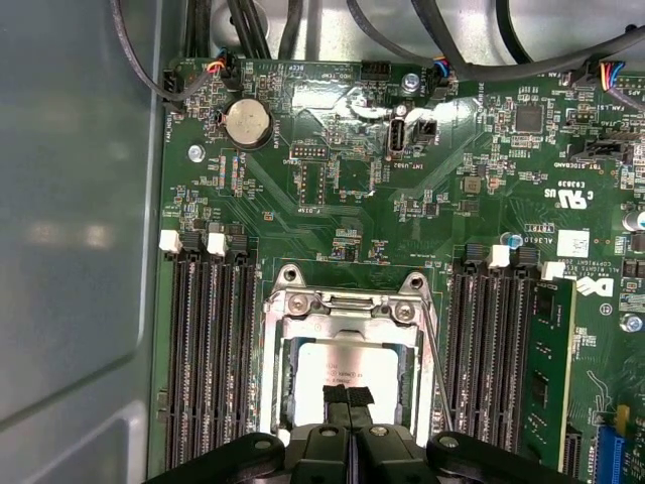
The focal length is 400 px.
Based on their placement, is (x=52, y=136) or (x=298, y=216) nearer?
(x=52, y=136)

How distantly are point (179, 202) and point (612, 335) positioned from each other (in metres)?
0.200

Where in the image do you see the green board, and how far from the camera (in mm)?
(333, 182), 178 mm

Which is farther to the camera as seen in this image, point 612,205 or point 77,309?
point 612,205

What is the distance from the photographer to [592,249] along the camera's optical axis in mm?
171

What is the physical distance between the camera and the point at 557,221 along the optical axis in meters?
0.172

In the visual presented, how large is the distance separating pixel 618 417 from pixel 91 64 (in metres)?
0.245

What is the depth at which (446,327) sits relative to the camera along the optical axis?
0.174m

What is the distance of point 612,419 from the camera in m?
0.171

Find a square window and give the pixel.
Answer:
(346,381)

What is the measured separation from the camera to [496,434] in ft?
0.567

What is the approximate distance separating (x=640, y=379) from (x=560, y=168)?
9.7 cm

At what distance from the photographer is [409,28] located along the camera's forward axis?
0.616 feet

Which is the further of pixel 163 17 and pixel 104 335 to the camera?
pixel 163 17

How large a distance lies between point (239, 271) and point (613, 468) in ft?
0.582

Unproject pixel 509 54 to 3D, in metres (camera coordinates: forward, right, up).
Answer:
(0.183, 0.087, 0.089)

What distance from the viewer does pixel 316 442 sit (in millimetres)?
106

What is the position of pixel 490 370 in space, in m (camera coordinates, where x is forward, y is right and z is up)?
(0.172, 0.073, -0.054)

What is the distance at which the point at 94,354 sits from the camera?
14.6cm
